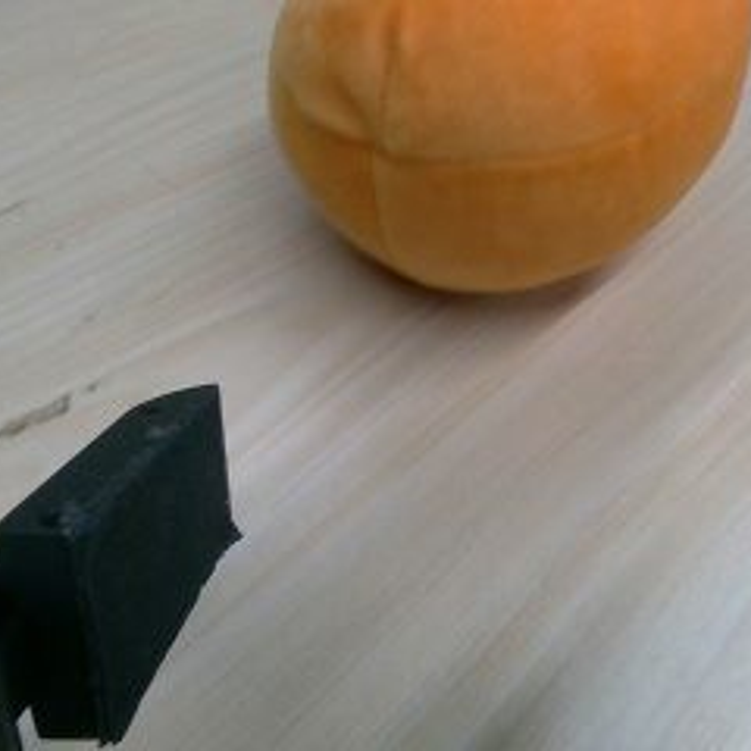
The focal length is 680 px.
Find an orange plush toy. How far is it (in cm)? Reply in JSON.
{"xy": [511, 142], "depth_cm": 14.3}
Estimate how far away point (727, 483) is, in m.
0.179
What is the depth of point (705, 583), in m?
0.162
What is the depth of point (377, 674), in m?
0.144
